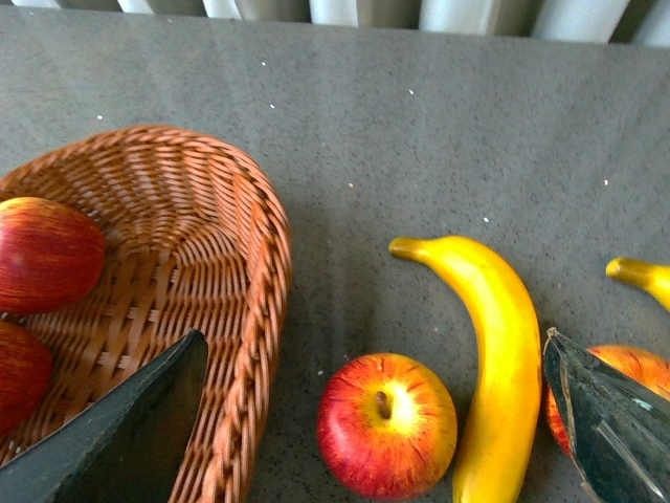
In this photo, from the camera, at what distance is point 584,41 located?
0.461 metres

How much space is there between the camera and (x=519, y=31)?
1.619 ft

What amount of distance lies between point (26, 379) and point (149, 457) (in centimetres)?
21.7

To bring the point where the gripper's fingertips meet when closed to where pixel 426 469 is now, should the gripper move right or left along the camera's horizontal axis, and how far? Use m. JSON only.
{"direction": "right", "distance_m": 0.034}

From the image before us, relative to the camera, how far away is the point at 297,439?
0.843 ft

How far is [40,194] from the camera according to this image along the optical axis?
303mm

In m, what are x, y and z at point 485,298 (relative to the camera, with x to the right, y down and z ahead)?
(0.096, 0.026, 0.266)

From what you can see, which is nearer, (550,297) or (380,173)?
(550,297)

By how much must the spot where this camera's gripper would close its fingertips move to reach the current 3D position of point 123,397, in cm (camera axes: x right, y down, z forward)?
(-4.6, 0.4, -2.8)

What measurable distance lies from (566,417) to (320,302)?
0.224 meters

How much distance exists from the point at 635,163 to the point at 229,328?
0.366 metres

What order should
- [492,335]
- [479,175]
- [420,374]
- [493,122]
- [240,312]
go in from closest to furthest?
1. [420,374]
2. [492,335]
3. [240,312]
4. [479,175]
5. [493,122]

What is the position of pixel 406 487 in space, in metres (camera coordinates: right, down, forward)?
(0.034, 0.107, 0.193)

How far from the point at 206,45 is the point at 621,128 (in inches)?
17.80

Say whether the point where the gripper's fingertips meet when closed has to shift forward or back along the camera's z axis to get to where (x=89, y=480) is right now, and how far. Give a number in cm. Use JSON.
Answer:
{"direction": "back", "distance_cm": 4.2}

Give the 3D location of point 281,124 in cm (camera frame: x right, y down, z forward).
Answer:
(-5.2, -13.0, 40.9)

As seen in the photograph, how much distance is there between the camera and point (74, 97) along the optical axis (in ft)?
1.493

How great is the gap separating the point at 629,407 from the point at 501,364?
179 mm

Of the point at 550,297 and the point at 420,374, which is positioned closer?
the point at 420,374

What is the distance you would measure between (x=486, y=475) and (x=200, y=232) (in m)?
0.251

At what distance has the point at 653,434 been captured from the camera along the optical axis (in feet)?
0.221

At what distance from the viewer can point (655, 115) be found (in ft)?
1.285

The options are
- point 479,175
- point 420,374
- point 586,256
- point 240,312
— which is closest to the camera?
point 420,374

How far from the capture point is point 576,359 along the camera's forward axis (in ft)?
0.285

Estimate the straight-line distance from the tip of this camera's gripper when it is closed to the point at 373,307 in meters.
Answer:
0.201

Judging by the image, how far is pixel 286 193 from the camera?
360mm
